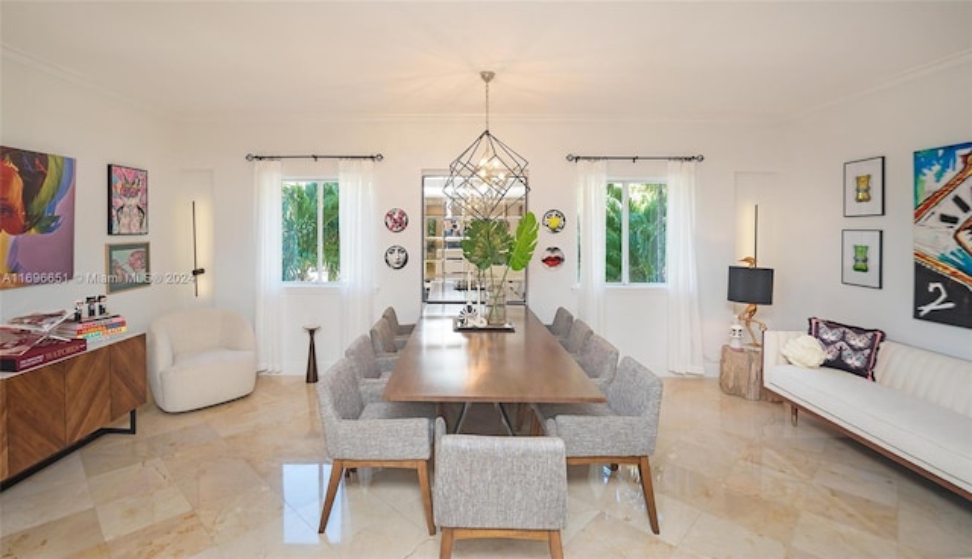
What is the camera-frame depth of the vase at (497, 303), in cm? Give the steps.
Opposite edges: (496, 279), (496, 327)
Real size across the view: about 37.3 cm
Apparent size = 327 - 279 = 48 px
Focal length: about 490 px
Depth = focal length * real size / apparent size = 490 * 37.3 / 48 = 380.8 cm
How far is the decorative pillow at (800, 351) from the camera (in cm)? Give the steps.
Opposite edges: (780, 351), (826, 351)
Real size across the view: about 36.2 cm
Apparent size = 826 - 780 = 46 px
Depth = focal length * real size / apparent size = 490 * 36.2 / 46 = 385.6 cm
